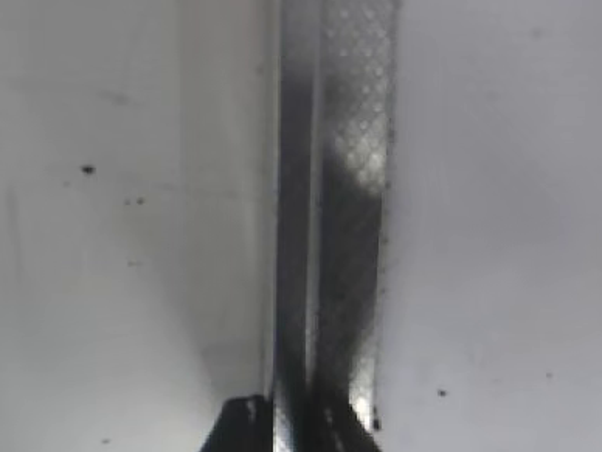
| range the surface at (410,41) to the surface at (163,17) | 3.3 cm. |
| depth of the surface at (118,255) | 11.1 cm. |
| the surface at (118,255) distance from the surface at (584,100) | 6.9 cm. |
